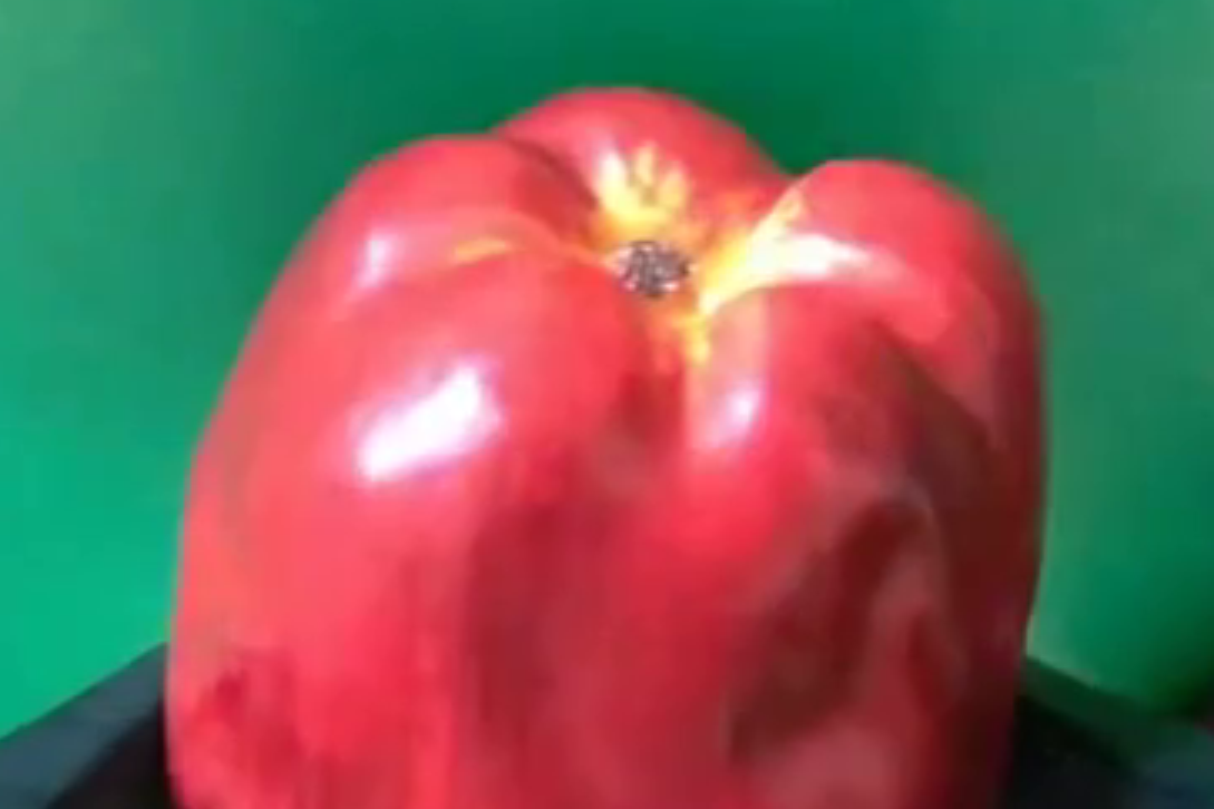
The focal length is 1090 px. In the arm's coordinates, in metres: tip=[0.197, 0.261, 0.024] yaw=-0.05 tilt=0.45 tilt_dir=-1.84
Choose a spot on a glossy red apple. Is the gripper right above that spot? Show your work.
Glossy red apple: pixel (613, 506)
Where the gripper would land: (621, 421)
Offset right in the picture ≈ -0.002 m
Offset up in the picture ≈ 0.046 m, ignoring height (the point only appears below the landing spot because of the viewpoint)
Picture right, in the arm's axes = (cos(yaw), sin(yaw)) = (cos(-0.05), sin(-0.05)) = (0.999, -0.050)
Picture up, in the arm's axes = (-sin(yaw), cos(yaw)) = (0.050, 0.999)
Move = offset right × picture right + offset up × picture up = -0.002 × (0.999, -0.050) + 0.046 × (0.050, 0.999) = (0.000, 0.046) m
Goal = tip + move = (0.197, 0.261) + (0.000, 0.046) = (0.197, 0.307) m
Distance to move = √(0.000² + 0.046²) = 0.046 m
Lined up (within 0.02 m)? 0.046 ≥ 0.02, so no
